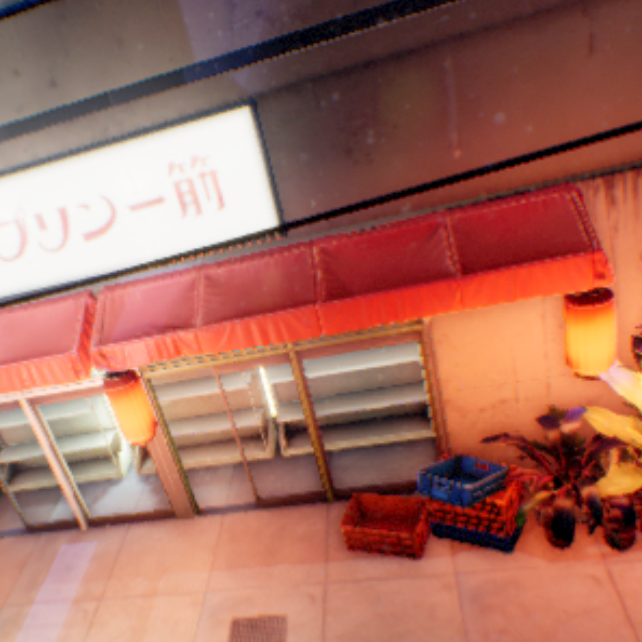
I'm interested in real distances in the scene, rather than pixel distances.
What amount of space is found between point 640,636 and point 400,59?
6015mm

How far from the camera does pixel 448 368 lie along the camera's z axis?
8.43 m

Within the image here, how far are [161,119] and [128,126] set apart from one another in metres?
0.36

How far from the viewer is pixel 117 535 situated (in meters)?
9.69

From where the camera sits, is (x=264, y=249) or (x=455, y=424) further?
(x=455, y=424)

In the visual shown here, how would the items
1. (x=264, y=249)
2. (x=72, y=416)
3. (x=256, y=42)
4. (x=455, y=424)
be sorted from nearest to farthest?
1. (x=256, y=42)
2. (x=264, y=249)
3. (x=455, y=424)
4. (x=72, y=416)

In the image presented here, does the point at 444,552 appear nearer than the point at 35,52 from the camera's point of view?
No

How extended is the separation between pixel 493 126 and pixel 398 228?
133 centimetres

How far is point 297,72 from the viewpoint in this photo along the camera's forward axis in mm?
7033

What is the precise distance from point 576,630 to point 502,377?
2756mm

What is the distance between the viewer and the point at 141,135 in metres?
7.51

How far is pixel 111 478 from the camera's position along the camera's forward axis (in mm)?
11041

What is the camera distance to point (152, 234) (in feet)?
26.2

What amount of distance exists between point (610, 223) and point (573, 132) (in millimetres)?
973

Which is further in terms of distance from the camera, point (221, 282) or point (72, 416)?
point (72, 416)

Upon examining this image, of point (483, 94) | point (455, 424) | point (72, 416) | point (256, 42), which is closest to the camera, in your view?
point (256, 42)

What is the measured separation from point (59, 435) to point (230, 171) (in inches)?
246

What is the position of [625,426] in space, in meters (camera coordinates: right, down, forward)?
(2.90, 1.08, 7.41)

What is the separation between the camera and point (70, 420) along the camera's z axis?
11193 mm

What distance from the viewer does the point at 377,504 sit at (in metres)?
8.99

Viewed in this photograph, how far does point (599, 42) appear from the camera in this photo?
722 centimetres

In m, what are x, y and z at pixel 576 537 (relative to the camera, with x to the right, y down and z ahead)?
(2.79, 2.48, 8.30)

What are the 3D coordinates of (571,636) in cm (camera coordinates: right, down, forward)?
(239, 313, 714)
